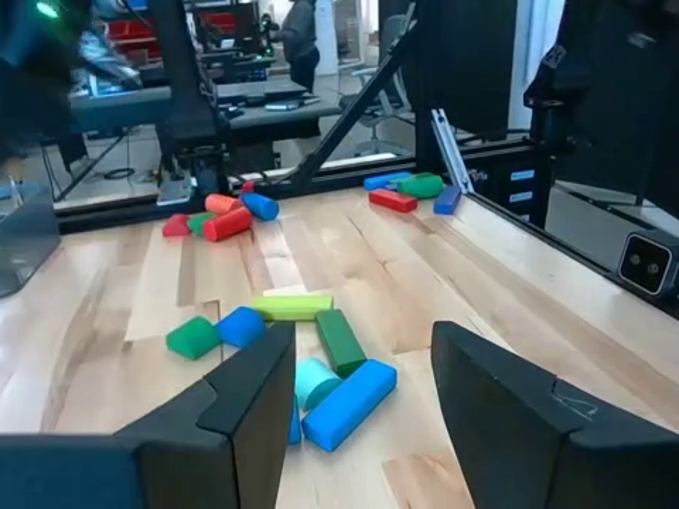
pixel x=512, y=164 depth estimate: 82 centimeters
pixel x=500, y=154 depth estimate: 80 centimeters
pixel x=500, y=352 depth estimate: 9 centimeters
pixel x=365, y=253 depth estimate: 54 centimeters
